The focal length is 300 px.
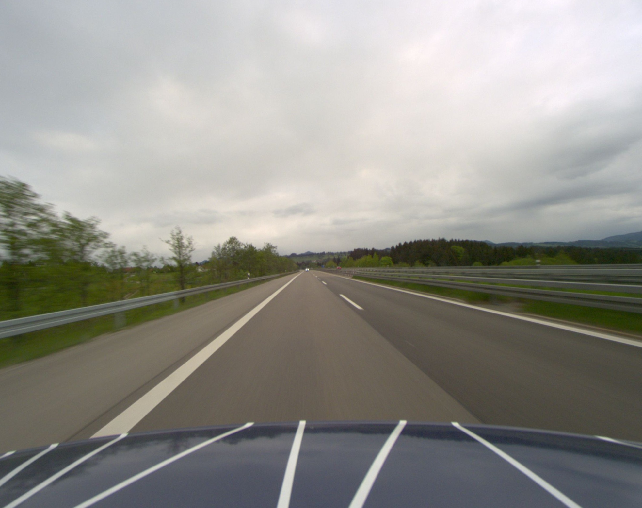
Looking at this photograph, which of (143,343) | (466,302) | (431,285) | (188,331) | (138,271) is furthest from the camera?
(138,271)

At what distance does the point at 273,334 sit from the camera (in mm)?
7446

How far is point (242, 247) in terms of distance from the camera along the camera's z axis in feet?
227

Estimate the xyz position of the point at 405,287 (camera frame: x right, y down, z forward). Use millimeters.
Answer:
(5510, 2299, 20030)

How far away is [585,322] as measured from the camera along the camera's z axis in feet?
24.3

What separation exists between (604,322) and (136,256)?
3257 centimetres

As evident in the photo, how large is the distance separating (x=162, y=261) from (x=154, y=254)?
1.10 meters

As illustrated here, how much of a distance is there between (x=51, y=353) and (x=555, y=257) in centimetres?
4668

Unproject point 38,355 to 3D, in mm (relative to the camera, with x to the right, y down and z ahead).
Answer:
(-6654, 2381, 6448)

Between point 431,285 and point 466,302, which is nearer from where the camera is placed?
point 466,302

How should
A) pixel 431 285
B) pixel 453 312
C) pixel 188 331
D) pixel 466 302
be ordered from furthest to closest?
pixel 431 285
pixel 466 302
pixel 453 312
pixel 188 331

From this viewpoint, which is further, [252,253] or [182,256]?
[252,253]

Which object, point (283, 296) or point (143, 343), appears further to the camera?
point (283, 296)

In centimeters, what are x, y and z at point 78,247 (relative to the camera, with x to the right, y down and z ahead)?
(-1710, -45, 1994)

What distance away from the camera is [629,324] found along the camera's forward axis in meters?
6.61

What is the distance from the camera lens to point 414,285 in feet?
61.4

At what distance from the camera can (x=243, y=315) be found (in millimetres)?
10743

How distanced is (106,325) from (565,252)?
45650mm

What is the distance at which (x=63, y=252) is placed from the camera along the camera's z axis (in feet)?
49.9

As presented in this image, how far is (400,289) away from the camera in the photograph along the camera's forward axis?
20.2 m

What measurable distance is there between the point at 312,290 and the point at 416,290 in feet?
24.6

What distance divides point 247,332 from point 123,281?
21131 mm

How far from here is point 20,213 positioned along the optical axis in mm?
14183
